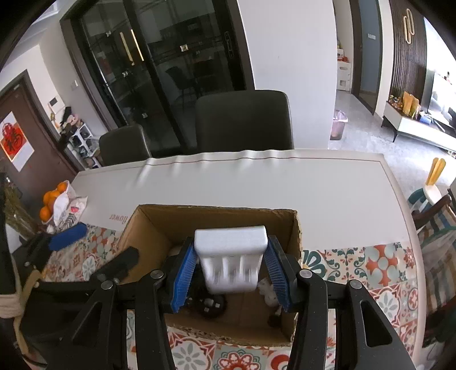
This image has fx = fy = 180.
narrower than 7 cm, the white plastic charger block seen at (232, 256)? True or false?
True
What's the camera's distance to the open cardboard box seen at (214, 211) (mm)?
About 217 mm
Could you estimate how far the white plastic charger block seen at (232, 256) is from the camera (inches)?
About 4.4 in
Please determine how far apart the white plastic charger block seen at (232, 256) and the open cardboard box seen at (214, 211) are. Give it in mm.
About 110 mm
